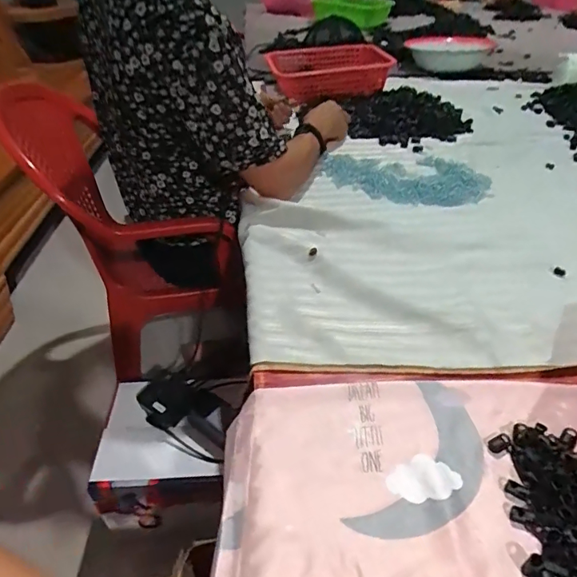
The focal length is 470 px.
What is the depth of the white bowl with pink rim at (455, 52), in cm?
139.3
